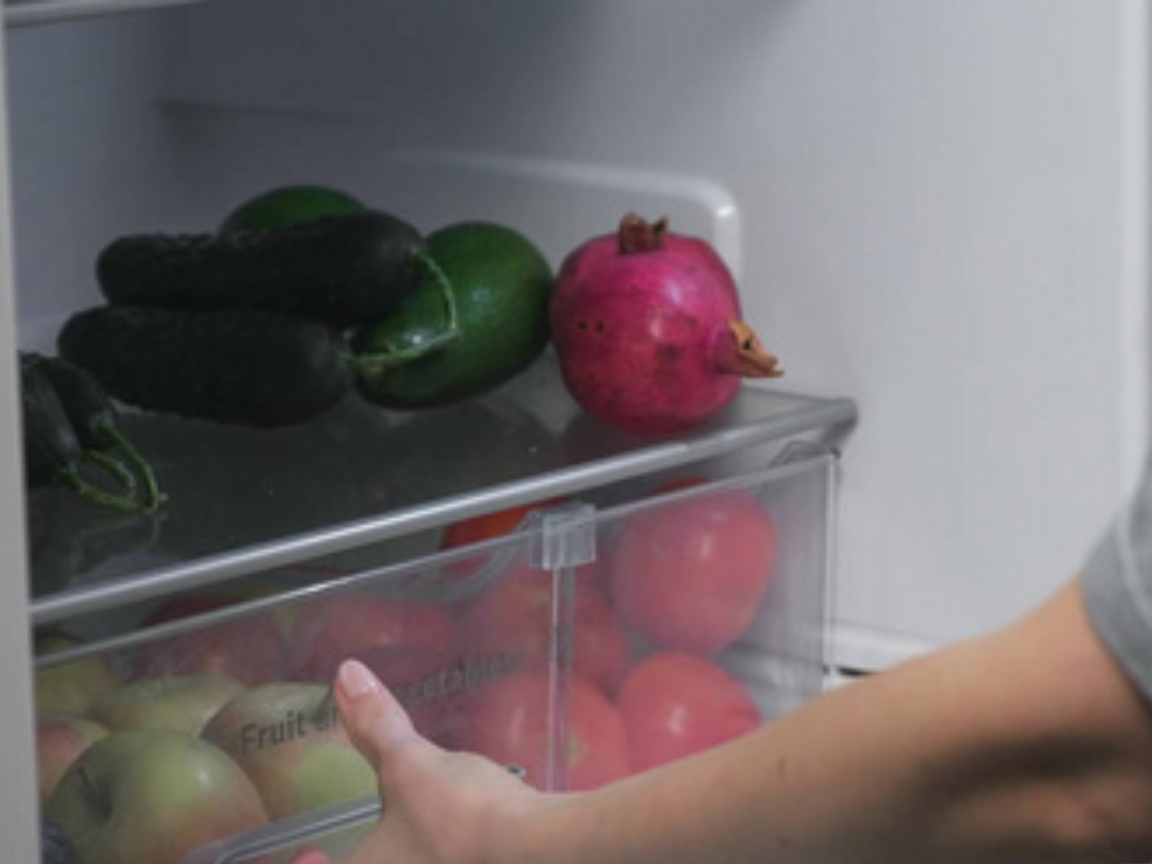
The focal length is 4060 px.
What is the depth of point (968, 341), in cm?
164.3
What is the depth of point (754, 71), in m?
1.69
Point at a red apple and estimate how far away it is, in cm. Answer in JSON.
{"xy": [152, 813], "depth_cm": 144.9}
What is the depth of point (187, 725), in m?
1.48
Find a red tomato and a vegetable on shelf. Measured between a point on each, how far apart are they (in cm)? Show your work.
Red tomato: pixel (530, 729), depth ~ 158.9 cm
Vegetable on shelf: pixel (274, 267), depth ~ 163.6 cm
Offset in the image plane ~ 21.1 cm
Depth offset = 163.6 - 158.9 = 4.7 cm
Distance = sqrt(offset in the image plane**2 + depth offset**2) = sqrt(21.1**2 + 4.7**2) = 21.6 cm
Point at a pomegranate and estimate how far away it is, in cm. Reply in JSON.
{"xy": [653, 330], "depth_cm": 161.7}
